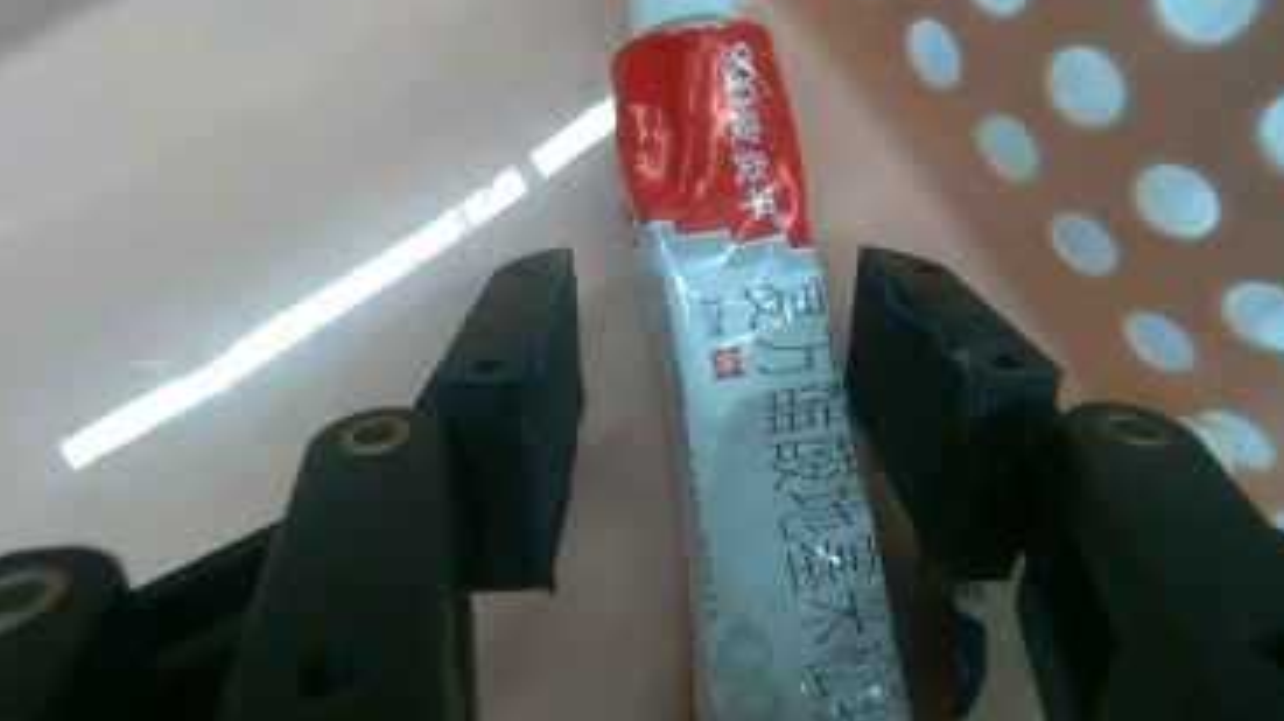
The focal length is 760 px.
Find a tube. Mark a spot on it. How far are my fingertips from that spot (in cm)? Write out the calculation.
Where the fingertips would meet: at (709, 328), depth ≈ 10.8 cm
Tube: at (802, 684), depth ≈ 9.4 cm
Forward = object depth - fingertip depth = 9.4 - 10.8 = -1.4 cm
Right of the fingertips ≈ 1.1 cm
Down from the fingertips ≈ 4.5 cm
Straight-line distance = √(forward² + right² + down²) = √((-1.4)² + 1.1² + 4.5²) = 4.8 cm
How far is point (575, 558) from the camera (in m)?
0.107
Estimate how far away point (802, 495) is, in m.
0.095
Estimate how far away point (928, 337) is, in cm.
7.7
